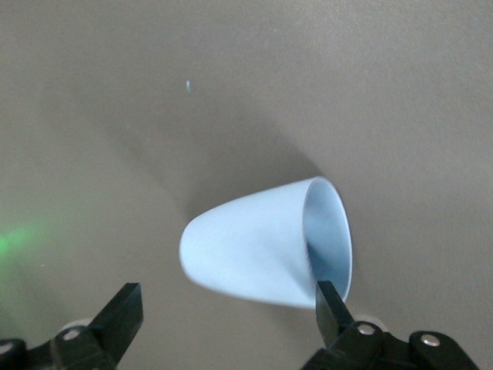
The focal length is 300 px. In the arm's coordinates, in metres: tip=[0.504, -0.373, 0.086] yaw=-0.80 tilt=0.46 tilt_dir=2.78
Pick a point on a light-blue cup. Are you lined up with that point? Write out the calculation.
Light-blue cup: at (257, 247)
Going straight down, the gripper lands at: (245, 282)
Gap right in the picture ≈ 0.009 m
Gap up in the picture ≈ 0.025 m
Picture right, in the arm's axes = (cos(yaw), sin(yaw)) = (cos(-0.80), sin(-0.80)) = (0.697, -0.717)
Picture up, in the arm's axes = (-sin(yaw), cos(yaw)) = (0.717, 0.697)
Move = gap right × picture right + gap up × picture up = 0.009 × (0.697, -0.717) + 0.025 × (0.717, 0.697) = (0.024, 0.011) m
New position = tip + move = (0.504, -0.373) + (0.024, 0.011) = (0.528, -0.362) m
Length of the move = √(0.024² + 0.011²) = 0.026 m
Lined up (within 0.02 m)? 0.026 ≥ 0.02, so no
